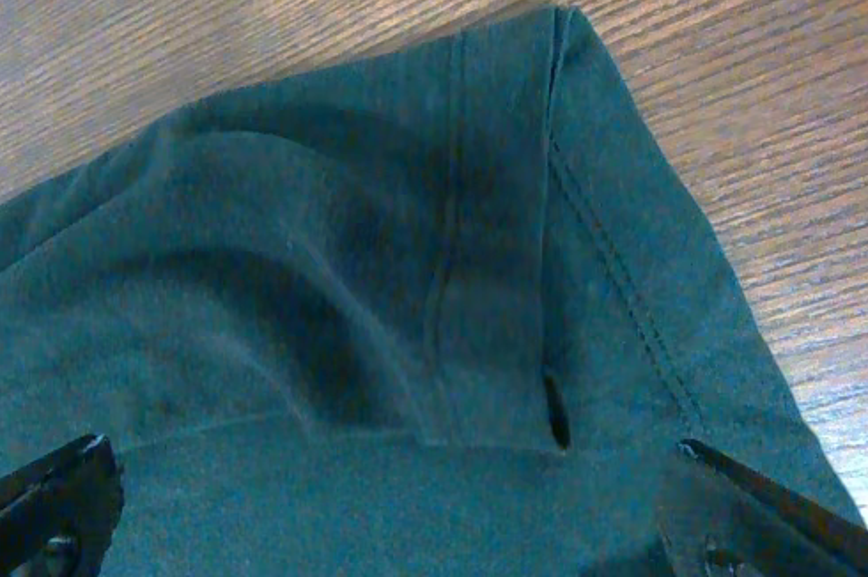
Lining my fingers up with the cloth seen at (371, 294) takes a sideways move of 0.4 cm left.
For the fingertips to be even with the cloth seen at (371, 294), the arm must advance 5.4 cm.
